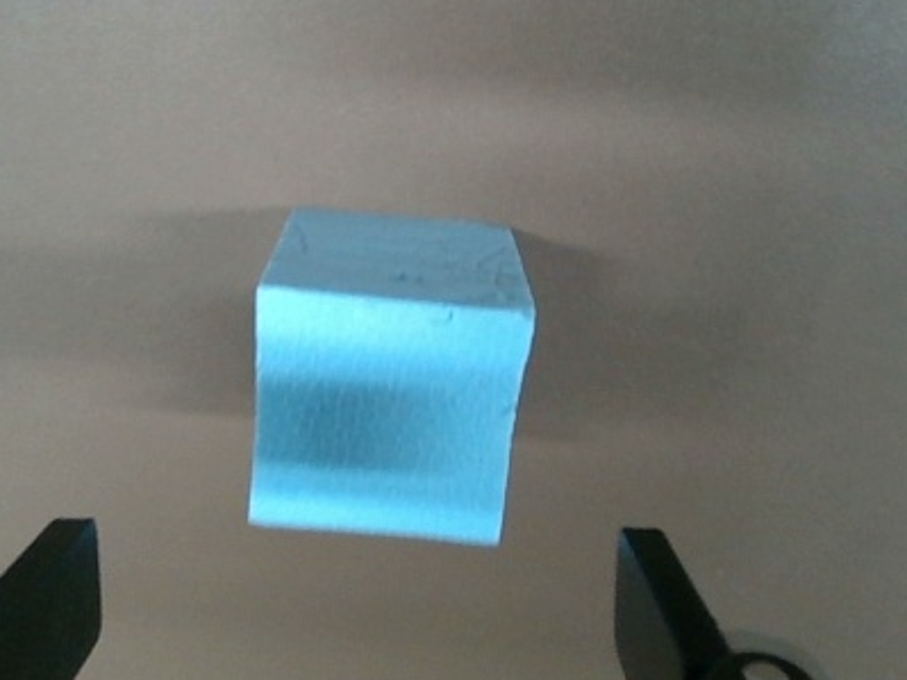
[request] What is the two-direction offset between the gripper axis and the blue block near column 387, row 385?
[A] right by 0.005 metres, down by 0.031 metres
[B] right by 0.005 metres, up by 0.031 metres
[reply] [B]
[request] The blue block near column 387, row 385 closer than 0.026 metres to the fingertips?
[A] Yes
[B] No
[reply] [B]
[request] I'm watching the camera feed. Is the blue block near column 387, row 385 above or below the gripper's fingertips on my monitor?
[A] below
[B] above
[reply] [B]
